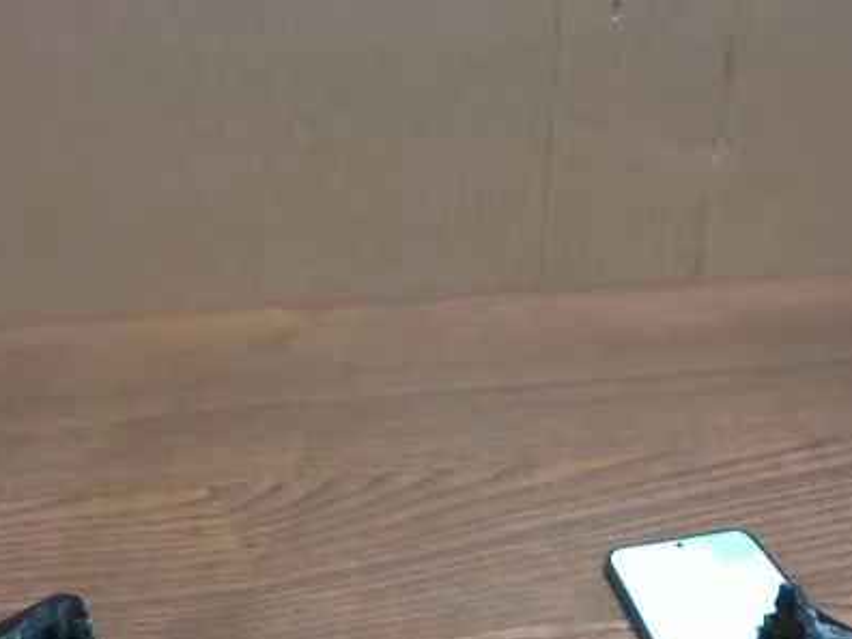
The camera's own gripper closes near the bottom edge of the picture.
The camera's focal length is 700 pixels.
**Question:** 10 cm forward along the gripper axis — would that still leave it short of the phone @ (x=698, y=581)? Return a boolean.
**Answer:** True

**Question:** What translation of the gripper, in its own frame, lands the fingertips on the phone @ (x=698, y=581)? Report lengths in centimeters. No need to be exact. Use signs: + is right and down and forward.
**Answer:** (12, 15, 17)

